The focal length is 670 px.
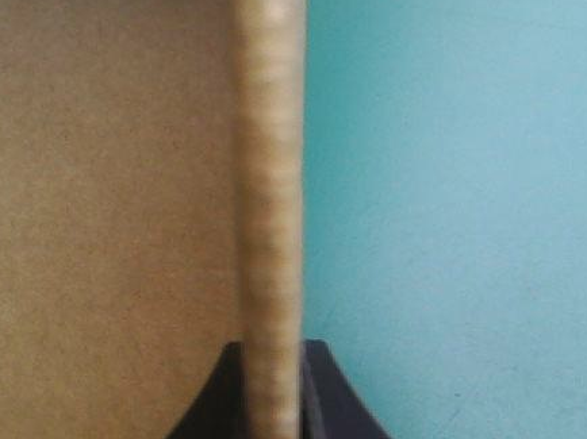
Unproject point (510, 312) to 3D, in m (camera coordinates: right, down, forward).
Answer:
(0.120, 0.052, 0.377)

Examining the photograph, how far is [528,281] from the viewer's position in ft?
1.26

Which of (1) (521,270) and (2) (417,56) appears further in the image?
(2) (417,56)

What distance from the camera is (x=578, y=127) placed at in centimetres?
41.9

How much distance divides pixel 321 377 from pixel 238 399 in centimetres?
1.5

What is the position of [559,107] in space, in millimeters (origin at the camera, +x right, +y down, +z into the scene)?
(166, -70, 427)

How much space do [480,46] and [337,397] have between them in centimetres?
40.5

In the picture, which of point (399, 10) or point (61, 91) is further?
point (399, 10)

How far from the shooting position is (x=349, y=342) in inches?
15.09

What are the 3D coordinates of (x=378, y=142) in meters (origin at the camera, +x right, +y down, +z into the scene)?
(0.055, -0.050, 0.437)

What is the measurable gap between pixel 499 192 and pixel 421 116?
0.238ft

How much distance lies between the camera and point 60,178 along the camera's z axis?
6.36 inches

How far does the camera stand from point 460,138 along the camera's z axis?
1.408ft

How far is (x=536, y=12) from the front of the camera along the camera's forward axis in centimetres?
46.0

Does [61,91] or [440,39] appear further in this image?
[440,39]

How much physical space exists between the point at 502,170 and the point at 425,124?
0.188ft

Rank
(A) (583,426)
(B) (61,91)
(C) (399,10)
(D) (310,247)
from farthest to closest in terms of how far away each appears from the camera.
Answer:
1. (C) (399,10)
2. (D) (310,247)
3. (A) (583,426)
4. (B) (61,91)

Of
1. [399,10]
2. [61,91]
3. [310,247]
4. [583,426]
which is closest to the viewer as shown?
[61,91]

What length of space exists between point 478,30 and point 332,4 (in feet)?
0.35

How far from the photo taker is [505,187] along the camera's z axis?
1.344ft

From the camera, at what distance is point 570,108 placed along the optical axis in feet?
1.40

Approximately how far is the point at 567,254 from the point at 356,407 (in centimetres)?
32.5

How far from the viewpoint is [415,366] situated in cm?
37.2
